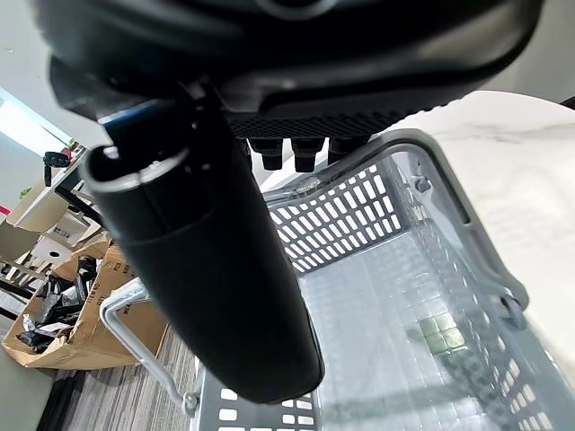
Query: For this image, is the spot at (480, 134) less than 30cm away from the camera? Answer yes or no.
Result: No.
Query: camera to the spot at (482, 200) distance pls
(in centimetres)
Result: 39.4cm.
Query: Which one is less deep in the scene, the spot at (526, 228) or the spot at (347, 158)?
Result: The spot at (347, 158).
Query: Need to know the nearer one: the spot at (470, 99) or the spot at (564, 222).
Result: The spot at (564, 222).
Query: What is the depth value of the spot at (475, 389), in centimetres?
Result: 27.0cm.
